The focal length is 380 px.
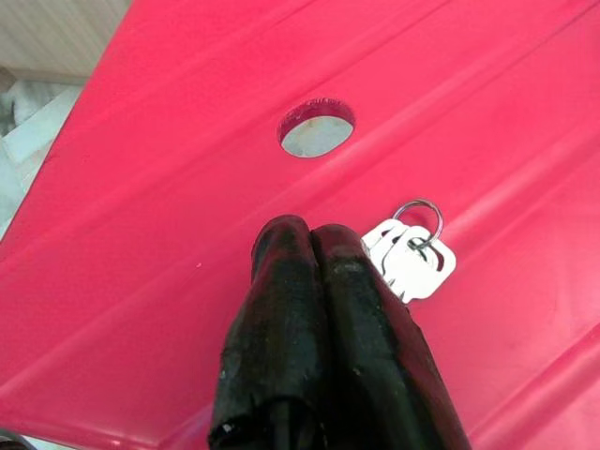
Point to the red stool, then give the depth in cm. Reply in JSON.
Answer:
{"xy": [168, 234], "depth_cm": 14.7}

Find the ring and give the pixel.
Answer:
[419, 218]

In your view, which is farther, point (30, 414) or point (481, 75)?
point (481, 75)

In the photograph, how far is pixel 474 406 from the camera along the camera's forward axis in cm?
9.9

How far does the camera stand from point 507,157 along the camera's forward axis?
0.13 meters

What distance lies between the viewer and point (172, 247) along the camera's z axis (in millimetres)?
144

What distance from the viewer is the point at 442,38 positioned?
0.17m

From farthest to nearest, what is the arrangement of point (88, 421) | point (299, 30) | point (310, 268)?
1. point (299, 30)
2. point (88, 421)
3. point (310, 268)

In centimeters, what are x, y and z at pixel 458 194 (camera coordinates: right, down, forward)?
(5.6, -0.9, 13.0)

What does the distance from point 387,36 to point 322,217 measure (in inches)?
3.81

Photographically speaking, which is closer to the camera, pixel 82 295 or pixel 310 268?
pixel 310 268

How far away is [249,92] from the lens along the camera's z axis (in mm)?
176

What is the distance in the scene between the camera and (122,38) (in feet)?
0.71

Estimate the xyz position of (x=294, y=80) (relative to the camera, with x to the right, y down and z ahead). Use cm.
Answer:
(0.0, -6.5, 17.5)

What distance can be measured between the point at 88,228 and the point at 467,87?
0.537 ft

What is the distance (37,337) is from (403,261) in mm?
128

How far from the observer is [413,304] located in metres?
0.12

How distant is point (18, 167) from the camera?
32.90 inches
